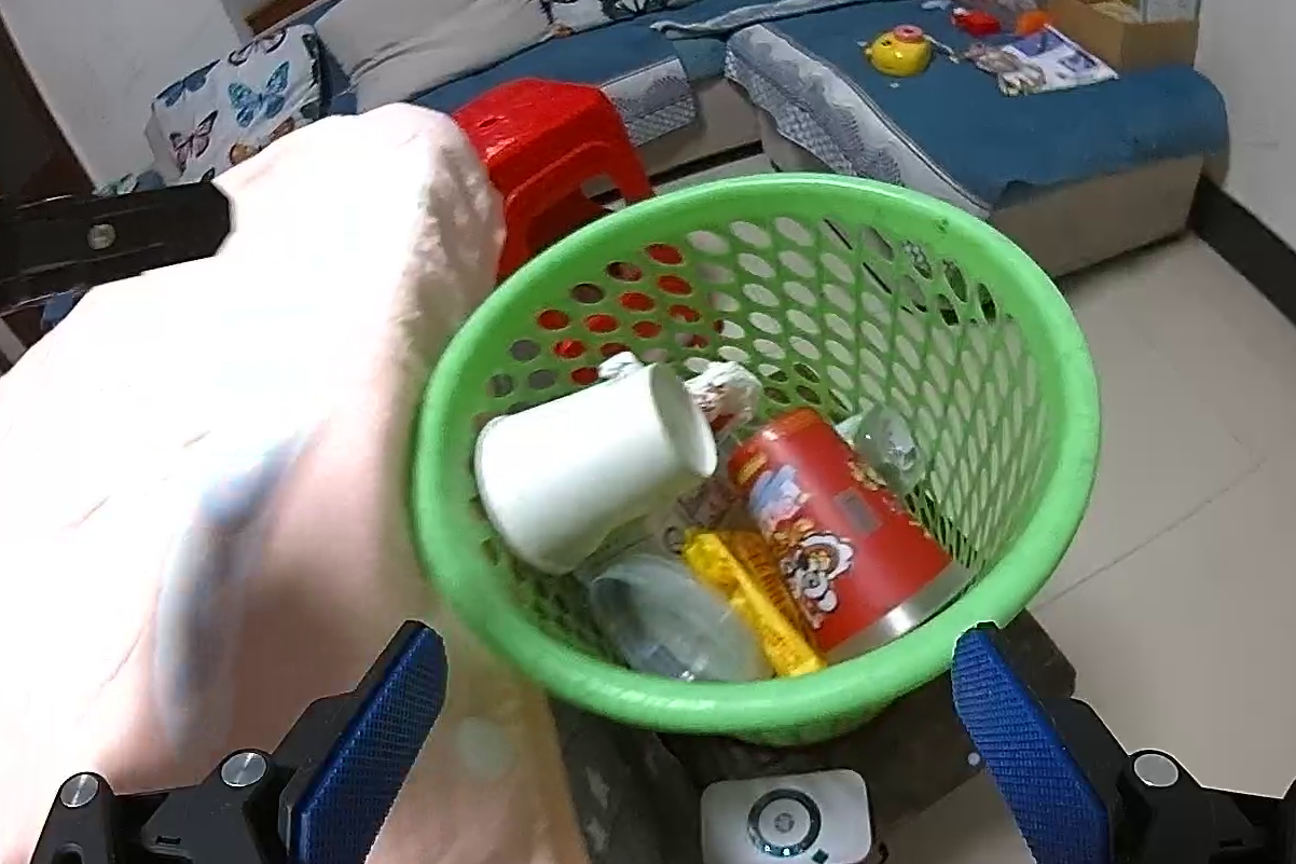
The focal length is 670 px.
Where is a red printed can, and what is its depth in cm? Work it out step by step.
Position in the image: (827, 526)
Endpoints: (775, 558), (895, 496)
Apparent size = sqrt((895 - 775)**2 + (558 - 496)**2) = 135 px
Actual size ~ 6.3 cm
Depth = focal length * actual size / apparent size = 670 * 6.3 / 135 = 31.3 cm
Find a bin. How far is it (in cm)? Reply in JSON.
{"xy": [909, 223], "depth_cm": 29.8}
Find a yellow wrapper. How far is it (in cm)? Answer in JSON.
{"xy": [754, 600], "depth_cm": 27.0}
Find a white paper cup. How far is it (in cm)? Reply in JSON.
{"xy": [584, 471], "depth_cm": 25.6}
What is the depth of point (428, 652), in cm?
10.5
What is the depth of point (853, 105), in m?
0.962
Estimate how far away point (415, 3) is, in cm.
142.3
